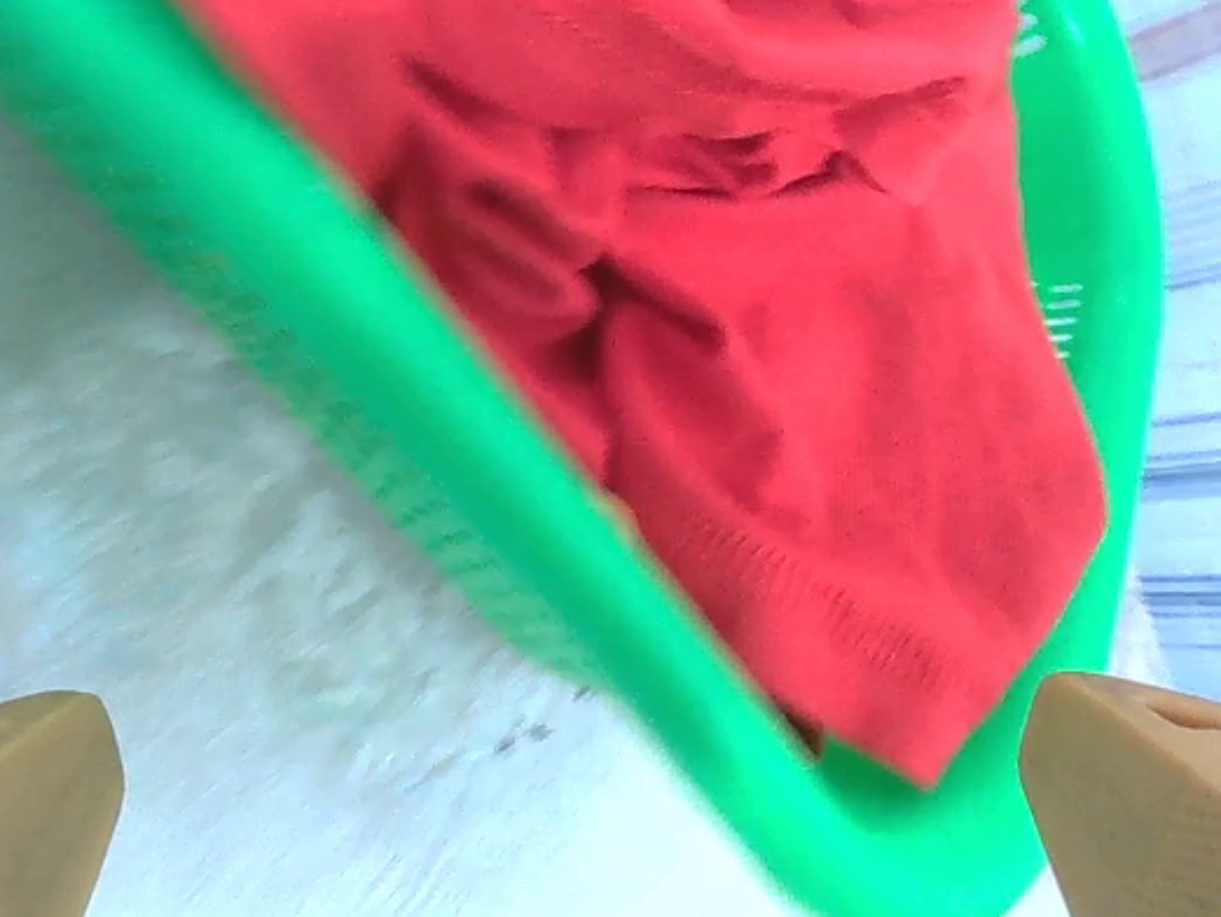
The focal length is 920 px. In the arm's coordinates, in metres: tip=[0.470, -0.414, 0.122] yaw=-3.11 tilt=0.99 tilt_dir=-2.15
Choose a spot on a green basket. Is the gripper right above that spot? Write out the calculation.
Green basket: pixel (480, 518)
Where the gripper would land: (204, 698)
Gap right in the picture ~ -0.006 m (measured in the arm's xy plane; from this camera angle, the point appears right of the landing spot)
Gap up in the picture ~ 0.021 m
Picture right, in the arm's axes = (cos(yaw), sin(yaw)) = (cos(-3.11), sin(-3.11)) = (-1.000, -0.032)
Picture up, in the arm's axes = (-sin(yaw), cos(yaw)) = (0.032, -1.000)
Move = gap right * picture right + gap up * picture up = -0.006 * (-1.000, -0.032) + 0.021 * (0.032, -1.000) = (0.007, -0.021) m
Target = tip + move = (0.470, -0.414) + (0.007, -0.021) = (0.477, -0.435) m
Distance to move = sqrt(0.007**2 + (-0.021)**2) = 0.022 m
Lined up (within 0.02 m)? 0.022 >= 0.02, so no
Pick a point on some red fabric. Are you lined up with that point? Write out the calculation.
Red fabric: pixel (667, 90)
Where the gripper would land: (204, 698)
Gap right in the picture ~ 0.016 m
Gap up in the picture ~ 0.082 m
Picture right, in the arm's axes = (cos(yaw), sin(yaw)) = (cos(-3.11), sin(-3.11)) = (-1.000, -0.032)
Picture up, in the arm's axes = (-sin(yaw), cos(yaw)) = (0.032, -1.000)
Move = gap right * picture right + gap up * picture up = 0.016 * (-1.000, -0.032) + 0.082 * (0.032, -1.000) = (-0.013, -0.083) m
Target = tip + move = (0.470, -0.414) + (-0.013, -0.083) = (0.457, -0.497) m
Distance to move = sqrt((-0.013)**2 + (-0.083)**2) = 0.084 m
Lined up (within 0.02 m)? 0.084 >= 0.02, so no
